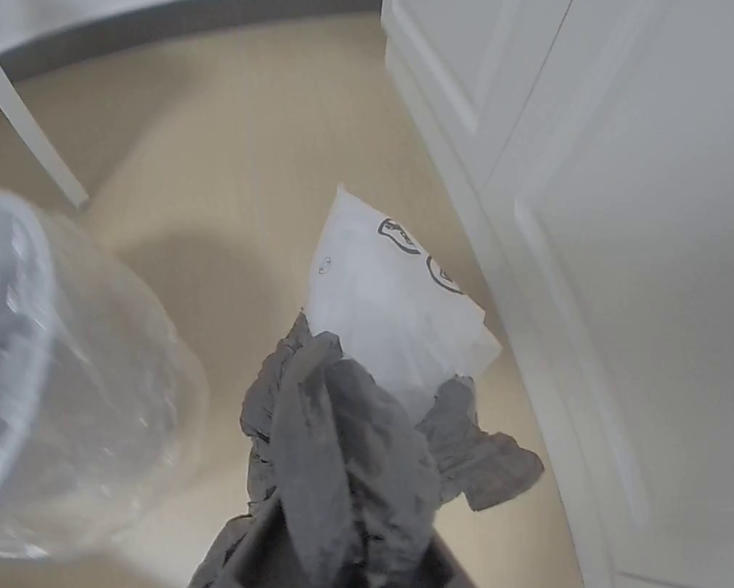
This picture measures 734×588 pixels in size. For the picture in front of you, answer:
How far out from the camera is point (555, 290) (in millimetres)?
316

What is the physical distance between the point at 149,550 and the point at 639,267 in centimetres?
49.8

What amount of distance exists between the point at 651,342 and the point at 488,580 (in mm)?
293

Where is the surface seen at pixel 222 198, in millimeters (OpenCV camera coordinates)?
(-200, -130, 490)

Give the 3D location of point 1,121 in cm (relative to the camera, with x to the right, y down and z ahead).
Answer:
(-76.2, -34.5, 52.2)

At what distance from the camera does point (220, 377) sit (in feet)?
1.303

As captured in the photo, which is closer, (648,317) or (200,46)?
(648,317)

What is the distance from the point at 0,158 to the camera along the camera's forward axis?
1.577 ft

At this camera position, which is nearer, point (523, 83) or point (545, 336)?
point (523, 83)

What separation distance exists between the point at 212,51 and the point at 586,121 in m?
0.714

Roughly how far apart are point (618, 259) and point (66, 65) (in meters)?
1.008

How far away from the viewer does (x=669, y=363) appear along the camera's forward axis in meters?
0.210

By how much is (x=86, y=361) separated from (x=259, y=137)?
0.463 m

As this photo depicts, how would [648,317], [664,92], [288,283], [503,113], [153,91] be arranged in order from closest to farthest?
[664,92], [648,317], [503,113], [288,283], [153,91]

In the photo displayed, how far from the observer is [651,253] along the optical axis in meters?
0.211

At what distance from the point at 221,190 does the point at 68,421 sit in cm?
39.9

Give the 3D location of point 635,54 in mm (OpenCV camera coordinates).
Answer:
(167, -139, 175)

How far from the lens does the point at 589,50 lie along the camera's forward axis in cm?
20.7

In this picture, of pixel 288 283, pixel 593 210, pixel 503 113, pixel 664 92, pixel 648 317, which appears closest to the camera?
pixel 664 92

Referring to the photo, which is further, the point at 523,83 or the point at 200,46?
the point at 200,46

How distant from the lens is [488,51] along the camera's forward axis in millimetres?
318

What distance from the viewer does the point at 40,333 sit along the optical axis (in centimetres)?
15.5

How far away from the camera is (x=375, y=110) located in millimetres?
589
